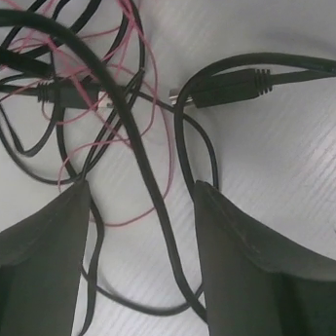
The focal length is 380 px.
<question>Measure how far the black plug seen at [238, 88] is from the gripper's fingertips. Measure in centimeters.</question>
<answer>around 8.4 centimetres</answer>
